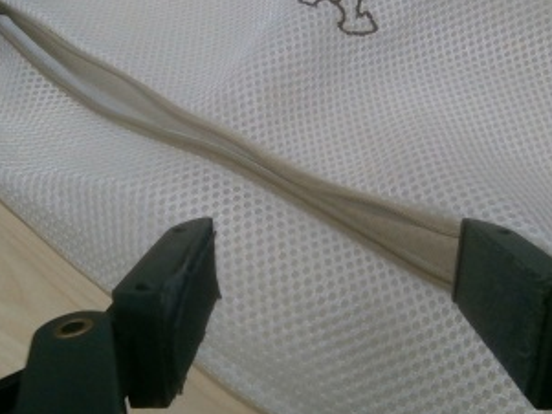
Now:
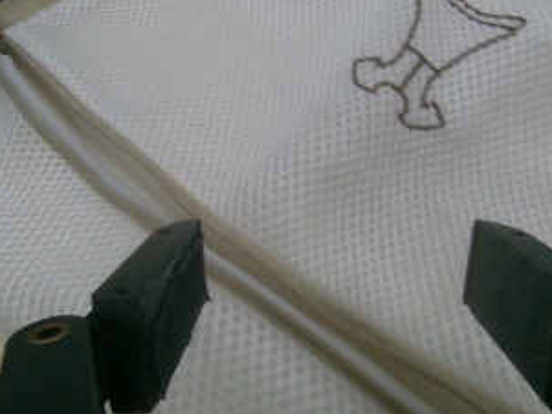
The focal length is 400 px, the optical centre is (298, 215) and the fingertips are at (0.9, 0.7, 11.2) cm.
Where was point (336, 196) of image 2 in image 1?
[295, 92]
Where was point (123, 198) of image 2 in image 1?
[119, 114]
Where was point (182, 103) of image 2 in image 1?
[157, 34]
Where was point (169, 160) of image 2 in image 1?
[153, 79]
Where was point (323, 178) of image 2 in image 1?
[282, 79]
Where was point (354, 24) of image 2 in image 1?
out of view
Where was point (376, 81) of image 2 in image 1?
out of view
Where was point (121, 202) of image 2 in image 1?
[117, 117]
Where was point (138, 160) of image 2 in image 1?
[128, 84]
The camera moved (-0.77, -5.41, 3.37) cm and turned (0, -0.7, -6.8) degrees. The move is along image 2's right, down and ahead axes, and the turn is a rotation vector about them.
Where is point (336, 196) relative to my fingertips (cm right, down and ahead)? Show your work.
Match in image 1: (295, 92)
Lens distortion: small
Corrected for the turn = (295, 92) rotated by (0, 0.7, 6.8) degrees = (314, 93)
Shift in y = 93 − 196 = -103 px
Pixels from centre = 93 − 215 = -122 px
Depth = (focal length × move down − pixels from centre × move ahead) / shift = (400 × (-5.41) − (-122) × 3.37) / (-103) = (-2164 − (-411.14)) / (-103) = -1752.86 / (-103) = 17.0 cm
Right of the camera = (x − centre x) × depth / focal length = (336 − 298) × 17.0 / 400 = 1.6 cm
Down from the camera = (y − centre y) × depth / focal length = (196 − 215) × 17.0 / 400 = -0.8 cm
From the fingertips = (right, down, depth) − fingertips = (1.6, -0.8, 17.0) − (0.9, 0.7, 11.2) = (0.7, -1.5, 5.8) cm
If I closed now, would that point be between the fingertips? no
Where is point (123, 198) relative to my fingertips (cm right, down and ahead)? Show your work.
Match in image 1: (119, 114)
Lens distortion: small
Corrected for the turn = (119, 114) rotated by (0, 0.7, 6.8) degrees = (138, 94)
Shift in y = 94 − 198 = -104 px
Pixels from centre = 94 − 215 = -121 px
Depth = (focal length × move down − pixels from centre × move ahead) / shift = (400 × (-5.41) − (-121) × 3.37) / (-104) = (-2164 − (-407.77)) / (-104) = -1756.23 / (-104) = 16.9 cm
Right of the camera = (x − centre x) × depth / focal length = (123 − 298) × 16.9 / 400 = -7.4 cm
Down from the camera = (y − centre y) × depth / focal length = (198 − 215) × 16.9 / 400 = -0.7 cm
From the fingertips = (right, down, depth) − fingertips = (-7.4, -0.7, 16.9) − (0.9, 0.7, 11.2) = (-8.3, -1.4, 5.7) cm
If I closed now, would that point be between the fingertips? no
